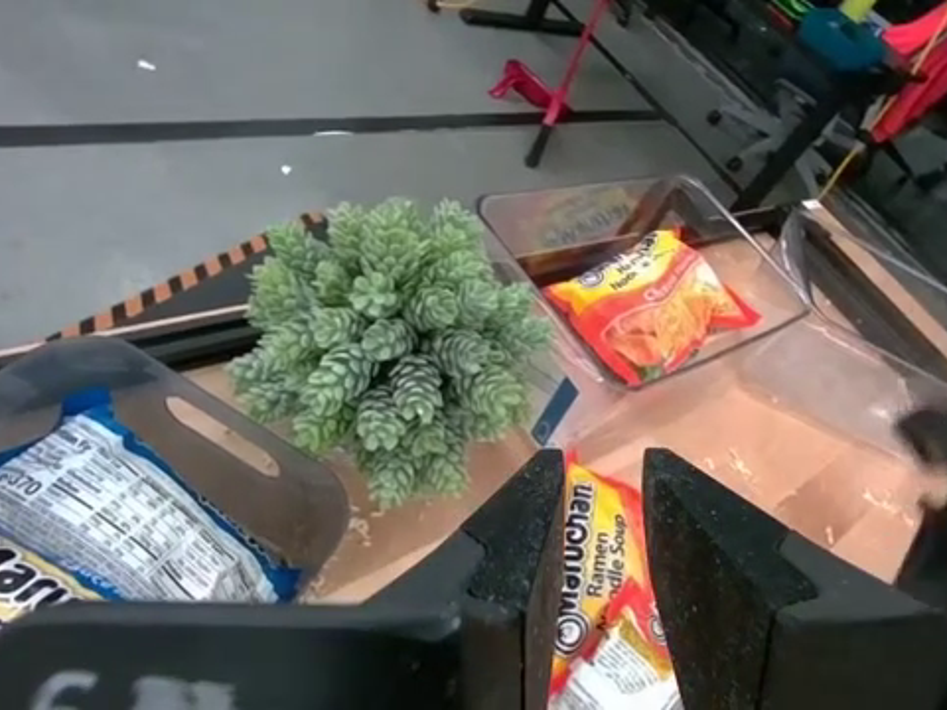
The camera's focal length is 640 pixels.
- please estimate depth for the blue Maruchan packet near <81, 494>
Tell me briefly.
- Its depth is about 0.249 m.
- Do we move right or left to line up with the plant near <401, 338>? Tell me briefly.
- Going by the photo, left.
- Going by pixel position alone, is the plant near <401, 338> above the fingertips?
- Yep.
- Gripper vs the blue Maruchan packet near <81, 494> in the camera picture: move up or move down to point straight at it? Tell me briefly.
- The answer is down.
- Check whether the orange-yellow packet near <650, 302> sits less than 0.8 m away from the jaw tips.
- Yep.
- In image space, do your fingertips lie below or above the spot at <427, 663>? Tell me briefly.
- In the picture, the fingertips are above the spot at <427, 663>.
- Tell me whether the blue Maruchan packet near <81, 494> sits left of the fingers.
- Yep.
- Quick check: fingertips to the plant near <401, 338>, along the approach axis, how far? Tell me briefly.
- That'd be 0.168 m.
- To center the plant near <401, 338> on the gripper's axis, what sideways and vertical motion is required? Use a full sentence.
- The gripper should go 0.071 m to the left and 0.030 m down.
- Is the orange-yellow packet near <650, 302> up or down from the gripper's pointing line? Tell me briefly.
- Move the gripper down.
